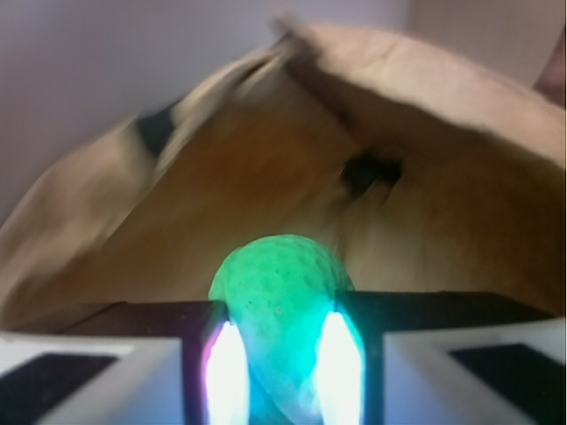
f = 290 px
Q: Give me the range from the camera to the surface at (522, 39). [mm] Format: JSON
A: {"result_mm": 124}
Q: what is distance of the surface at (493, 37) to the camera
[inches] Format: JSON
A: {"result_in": 5.3}
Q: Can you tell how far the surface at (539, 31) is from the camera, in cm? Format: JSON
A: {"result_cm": 11.5}
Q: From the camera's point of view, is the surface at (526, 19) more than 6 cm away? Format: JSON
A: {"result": true}
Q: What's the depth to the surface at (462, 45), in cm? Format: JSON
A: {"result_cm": 15.3}
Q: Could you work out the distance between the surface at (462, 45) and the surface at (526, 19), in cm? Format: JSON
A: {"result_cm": 4.0}
